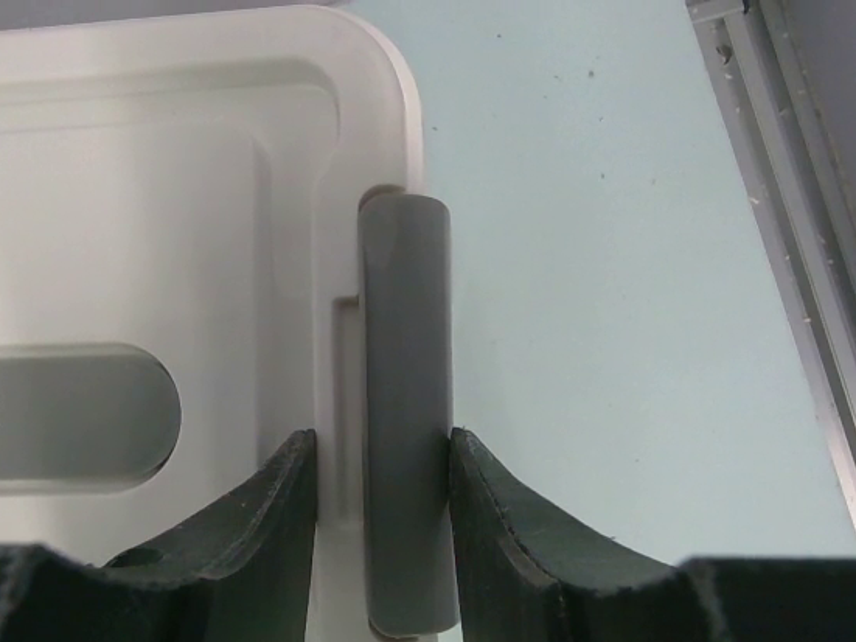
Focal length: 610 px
Operator: is the grey latch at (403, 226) left or right of the lid in this picture?
Robot: right
Operator: Is the grey latch less broad than 4 centimeters? (Y/N)
Robot: Y
